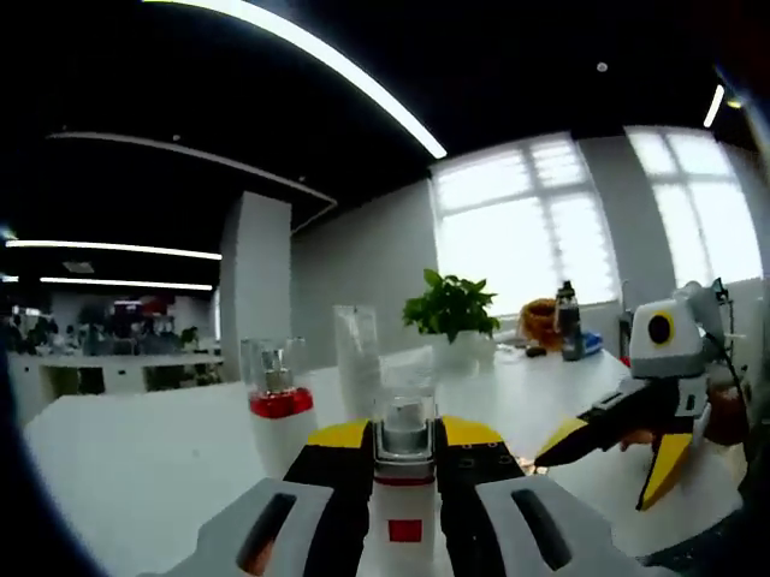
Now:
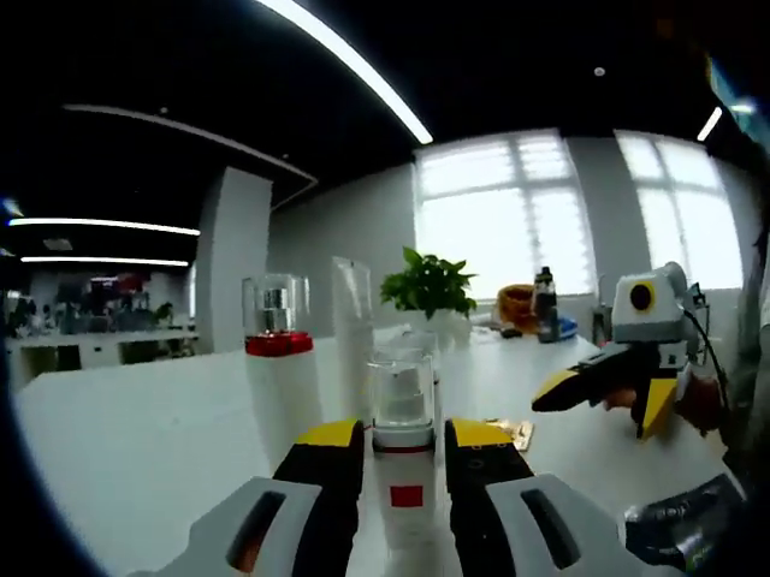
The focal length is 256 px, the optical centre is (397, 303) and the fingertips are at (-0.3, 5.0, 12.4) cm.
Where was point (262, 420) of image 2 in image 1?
[267, 471]
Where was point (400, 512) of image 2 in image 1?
[398, 548]
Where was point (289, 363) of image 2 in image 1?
[289, 423]
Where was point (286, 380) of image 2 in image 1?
[287, 440]
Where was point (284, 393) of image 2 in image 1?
[285, 453]
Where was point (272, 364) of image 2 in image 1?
[273, 425]
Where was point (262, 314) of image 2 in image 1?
[263, 375]
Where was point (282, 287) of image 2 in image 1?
[279, 348]
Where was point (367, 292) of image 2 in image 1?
[373, 332]
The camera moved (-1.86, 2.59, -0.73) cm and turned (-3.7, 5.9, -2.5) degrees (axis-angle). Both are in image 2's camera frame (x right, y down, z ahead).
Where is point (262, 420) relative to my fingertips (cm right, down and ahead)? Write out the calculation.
In image 1: (267, 471)
Lens distortion: too large to triangulate
Depth ~ 13.3 cm
Right of the camera ~ -8.5 cm
Down from the camera ~ 7.4 cm
From the fingertips = (right, down, depth) - fingertips = (-8.5, 7.4, 13.3) - (-0.3, 5.0, 12.4) = (-8.2, 2.4, 0.9) cm
Is that point where the fingertips would close? no
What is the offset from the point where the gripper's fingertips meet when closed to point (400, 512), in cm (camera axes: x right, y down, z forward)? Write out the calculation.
In image 1: (398, 548)
Lens distortion: too large to triangulate
Depth ~ 9.9 cm
Right of the camera ~ 0.2 cm
Down from the camera ~ 10.9 cm
From the fingertips = (right, down, depth) - fingertips = (0.2, 10.9, 9.9) - (-0.3, 5.0, 12.4) = (0.5, 5.9, -2.5) cm
Is that point where the fingertips would close? no
